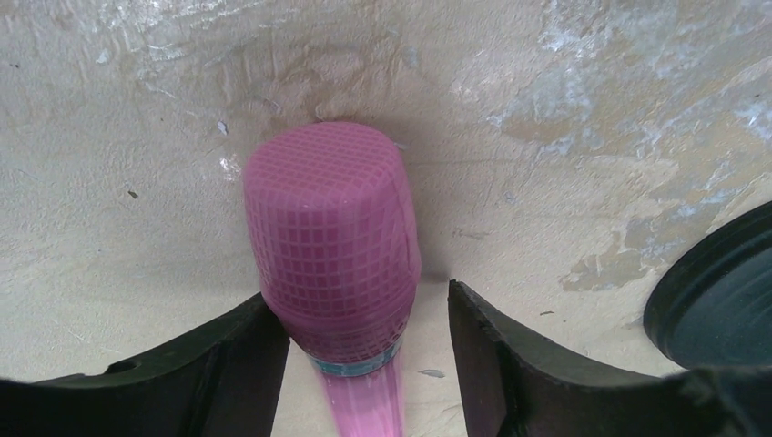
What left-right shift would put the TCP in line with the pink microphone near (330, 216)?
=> 0.006 metres to the left.
